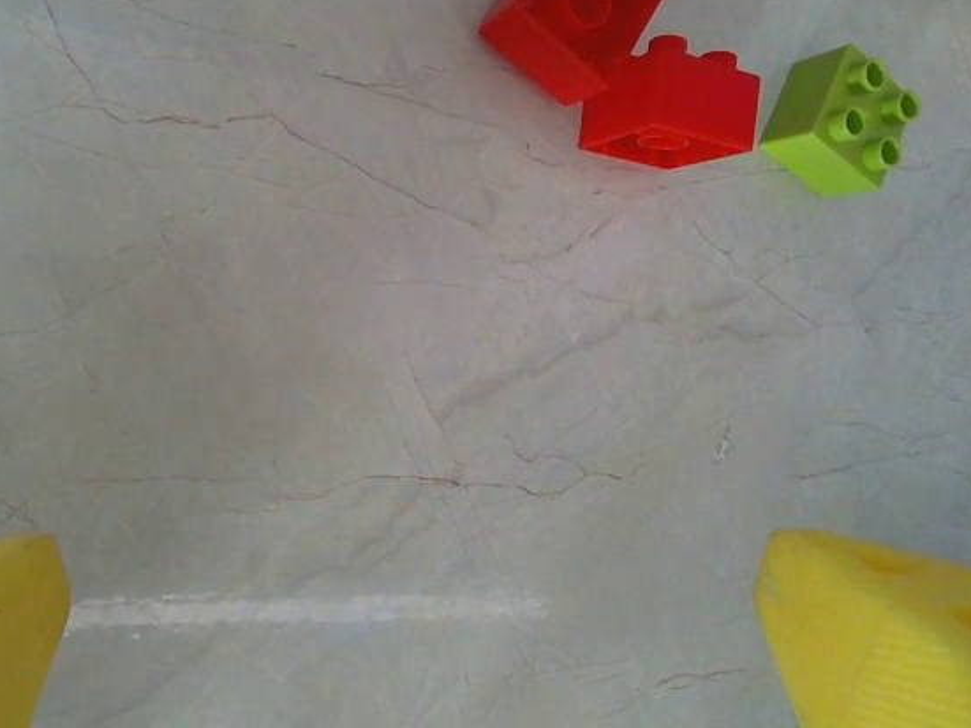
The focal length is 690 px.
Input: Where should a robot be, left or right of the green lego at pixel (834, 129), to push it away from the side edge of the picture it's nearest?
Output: Right.
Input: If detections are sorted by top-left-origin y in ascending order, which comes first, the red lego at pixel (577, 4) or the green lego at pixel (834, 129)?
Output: The red lego.
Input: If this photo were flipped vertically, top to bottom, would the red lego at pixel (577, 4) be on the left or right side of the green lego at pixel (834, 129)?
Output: Left.
